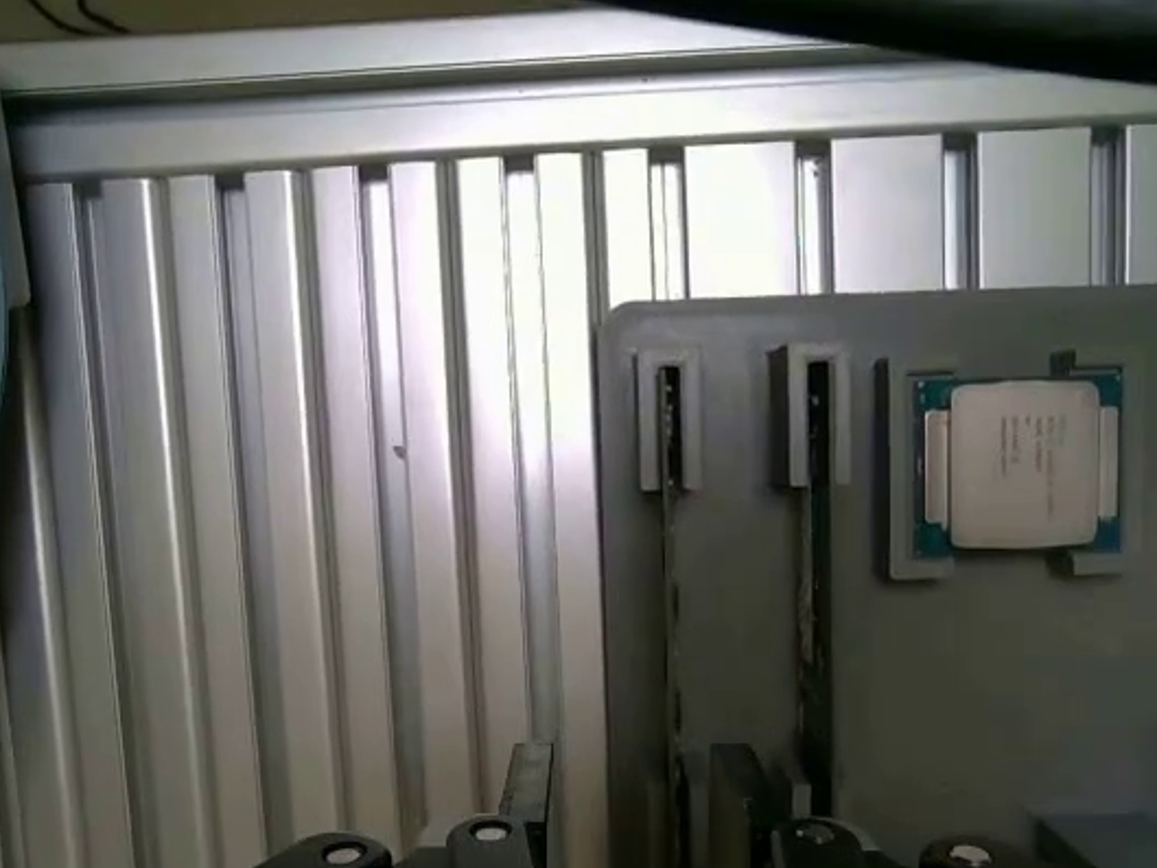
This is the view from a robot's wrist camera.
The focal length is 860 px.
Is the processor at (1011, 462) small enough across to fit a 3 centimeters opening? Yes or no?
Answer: No
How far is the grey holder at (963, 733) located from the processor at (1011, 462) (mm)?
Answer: Approx. 76 millimeters
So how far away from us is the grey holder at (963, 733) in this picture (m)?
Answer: Approx. 0.24 meters
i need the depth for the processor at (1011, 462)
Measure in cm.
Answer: Approx. 22 centimeters
